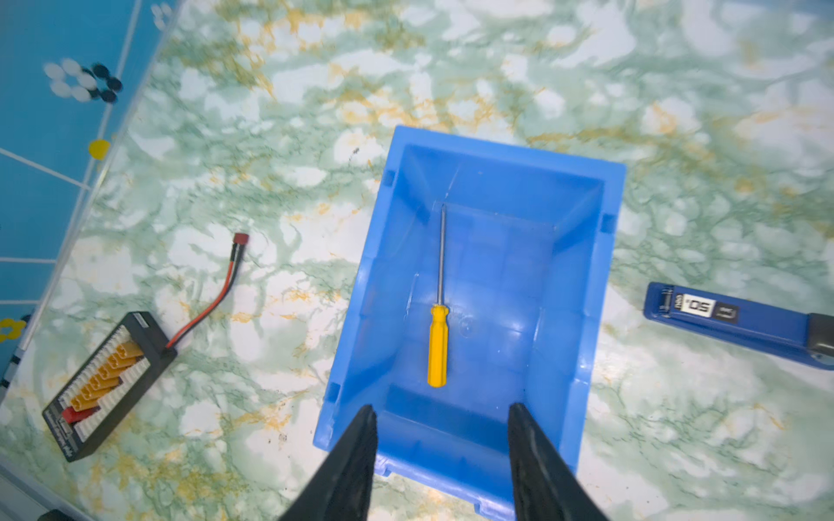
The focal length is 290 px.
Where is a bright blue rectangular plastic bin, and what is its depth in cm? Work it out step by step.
Position in the image: (571, 316)
Edges: (439, 489), (499, 144)
Size in the image = √((499 − 439)² + (489 − 144)²) = 350 px
Physical size ≈ 24.1 cm
Depth = focal length × physical size / size in the image = 290 × 24.1 / 350 = 20.0 cm
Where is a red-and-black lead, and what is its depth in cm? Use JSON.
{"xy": [216, 301], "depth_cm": 31.6}
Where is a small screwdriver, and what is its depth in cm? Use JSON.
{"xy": [438, 316], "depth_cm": 27.6}
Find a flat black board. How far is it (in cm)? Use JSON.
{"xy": [106, 383], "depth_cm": 31.6}
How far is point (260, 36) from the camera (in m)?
0.37
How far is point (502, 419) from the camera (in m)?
0.27
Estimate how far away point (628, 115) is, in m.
0.29
